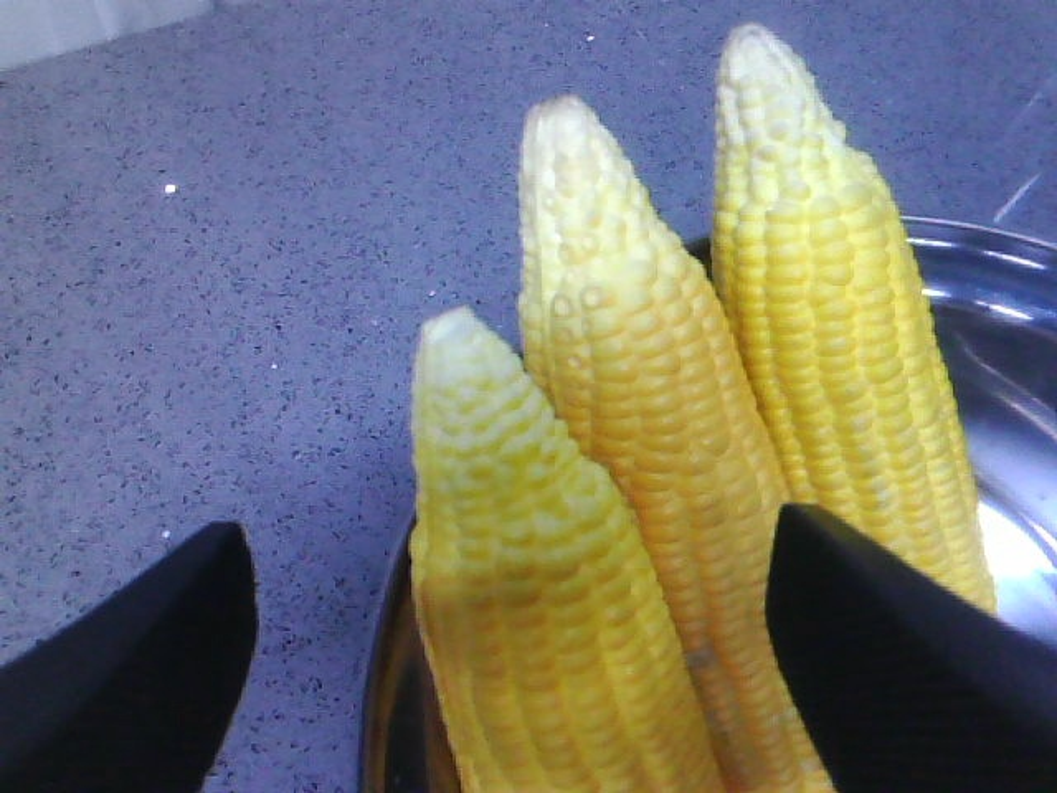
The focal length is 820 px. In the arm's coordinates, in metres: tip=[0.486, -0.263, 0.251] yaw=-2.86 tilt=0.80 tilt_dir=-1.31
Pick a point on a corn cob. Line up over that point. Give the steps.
Corn cob: pixel (552, 643)
Going straight down, the gripper lands at: (507, 579)
Error right in the picture ≈ 0.007 m
Error up in the picture ≈ -0.009 m
Picture right, in the arm's axes = (cos(yaw), sin(yaw)) = (cos(-2.86), sin(-2.86)) = (-0.961, -0.278)
Picture up, in the arm's axes = (-sin(yaw), cos(yaw)) = (0.278, -0.961)
Move = error right × picture right + error up × picture up = 0.007 × (-0.961, -0.278) + (-0.009) × (0.278, -0.961) = (-0.009, 0.007) m
Target = tip + move = (0.486, -0.263) + (-0.009, 0.007) = (0.477, -0.256) m
Distance to move = √((-0.009)² + 0.007²) = 0.011 m
Lined up before moving (within 0.02 m)? 0.011 < 0.02, so yes
